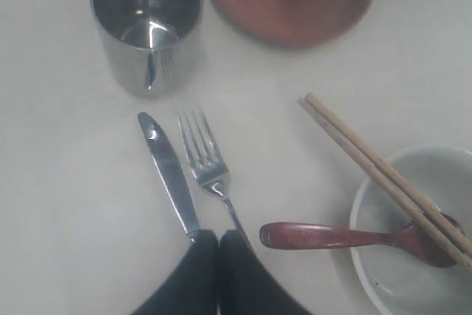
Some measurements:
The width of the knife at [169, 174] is 0.7 in.
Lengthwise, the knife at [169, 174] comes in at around 4.0 in.
